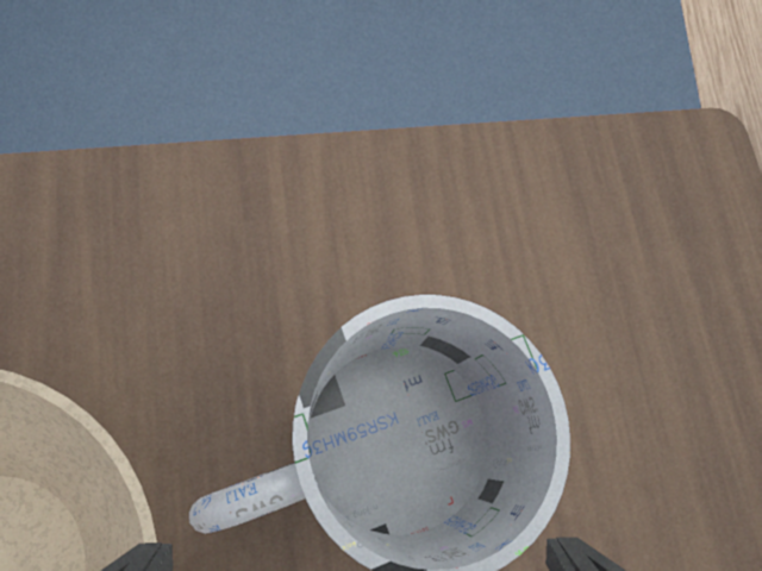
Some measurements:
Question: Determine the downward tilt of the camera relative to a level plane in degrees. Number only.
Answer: 73

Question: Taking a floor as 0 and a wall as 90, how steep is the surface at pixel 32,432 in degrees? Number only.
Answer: 54

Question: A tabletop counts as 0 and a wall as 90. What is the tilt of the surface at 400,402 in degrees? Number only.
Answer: 0

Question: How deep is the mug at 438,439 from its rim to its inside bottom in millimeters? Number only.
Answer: 63

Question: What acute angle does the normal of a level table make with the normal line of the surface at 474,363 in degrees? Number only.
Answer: 89

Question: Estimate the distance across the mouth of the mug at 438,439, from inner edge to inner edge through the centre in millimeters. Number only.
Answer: 70

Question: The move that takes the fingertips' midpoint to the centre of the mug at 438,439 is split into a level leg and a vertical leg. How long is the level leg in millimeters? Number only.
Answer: 35

